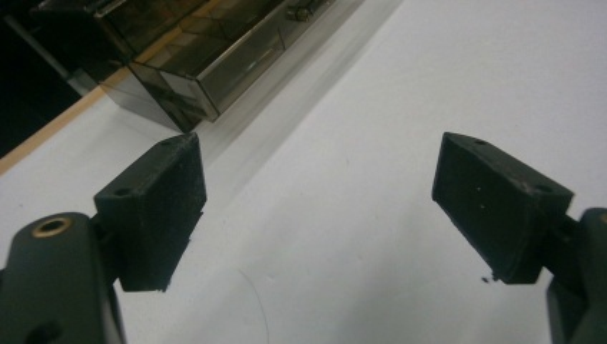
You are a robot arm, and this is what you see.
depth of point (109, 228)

71 millimetres

